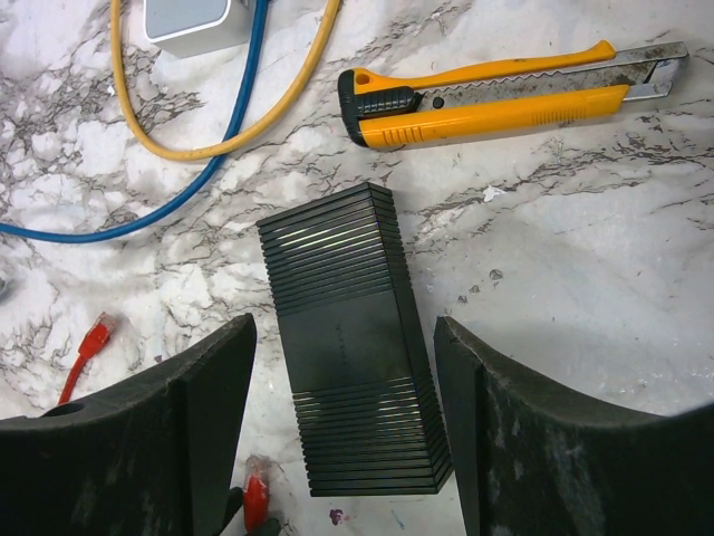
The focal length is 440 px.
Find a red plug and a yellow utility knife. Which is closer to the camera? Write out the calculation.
Red plug: at (97, 335), depth ≈ 31.0 cm
Yellow utility knife: at (507, 94), depth ≈ 18.6 cm
Comparison: 18.6 < 31.0
Closer to the camera: yellow utility knife
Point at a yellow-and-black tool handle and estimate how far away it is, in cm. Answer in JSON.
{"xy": [380, 105], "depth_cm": 20.3}
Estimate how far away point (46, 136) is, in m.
0.345
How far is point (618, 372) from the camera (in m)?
0.180
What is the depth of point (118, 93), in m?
0.301
